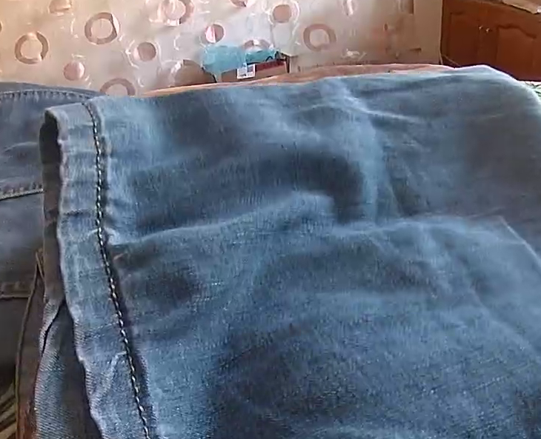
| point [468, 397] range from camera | 0.10 metres. |
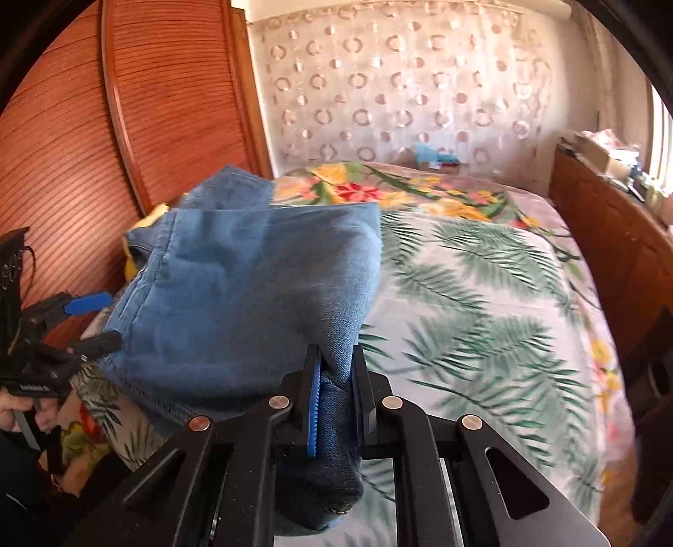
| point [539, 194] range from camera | 1.53 metres. |
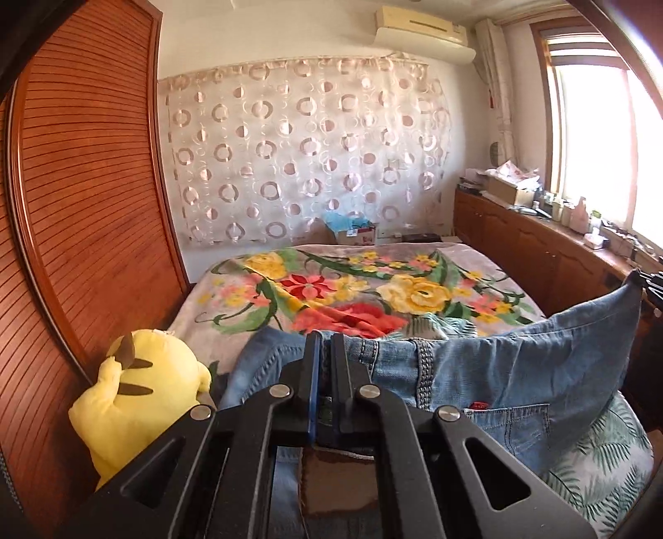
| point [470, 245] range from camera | 1.87 metres. |
